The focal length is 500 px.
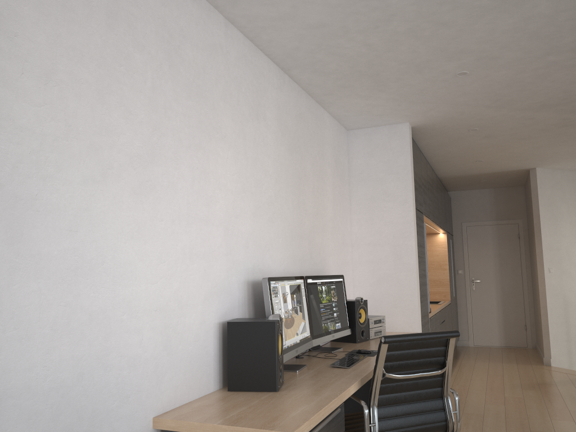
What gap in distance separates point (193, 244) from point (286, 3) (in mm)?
1346

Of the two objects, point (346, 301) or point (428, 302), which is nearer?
point (346, 301)

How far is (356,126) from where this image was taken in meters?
4.82

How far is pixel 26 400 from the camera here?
145 centimetres

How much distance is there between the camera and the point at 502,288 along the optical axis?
333 inches

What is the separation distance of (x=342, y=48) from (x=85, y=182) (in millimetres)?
1988

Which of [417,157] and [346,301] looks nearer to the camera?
[346,301]

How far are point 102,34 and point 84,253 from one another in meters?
0.81

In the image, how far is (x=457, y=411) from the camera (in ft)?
8.64

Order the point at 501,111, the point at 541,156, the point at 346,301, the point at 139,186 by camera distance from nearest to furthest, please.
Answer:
the point at 139,186 < the point at 346,301 < the point at 501,111 < the point at 541,156

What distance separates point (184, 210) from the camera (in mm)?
2253

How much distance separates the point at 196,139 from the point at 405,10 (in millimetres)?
1343

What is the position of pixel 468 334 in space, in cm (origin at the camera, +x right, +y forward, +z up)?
(310, 858, -204)

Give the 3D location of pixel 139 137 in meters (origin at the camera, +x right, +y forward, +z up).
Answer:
(-0.59, 2.00, 0.31)

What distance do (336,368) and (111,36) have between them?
2.08 metres

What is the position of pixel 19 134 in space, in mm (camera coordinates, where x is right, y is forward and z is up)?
(-800, 1489, 244)

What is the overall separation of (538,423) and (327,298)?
2255mm

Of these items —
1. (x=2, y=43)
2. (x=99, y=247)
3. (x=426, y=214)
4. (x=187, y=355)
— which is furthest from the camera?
(x=426, y=214)

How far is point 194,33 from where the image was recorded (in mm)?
2430

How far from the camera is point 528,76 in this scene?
3651mm

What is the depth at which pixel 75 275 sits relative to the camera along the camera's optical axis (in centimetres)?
165

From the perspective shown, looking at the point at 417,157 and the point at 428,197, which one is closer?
the point at 417,157

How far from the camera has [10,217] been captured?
144 centimetres
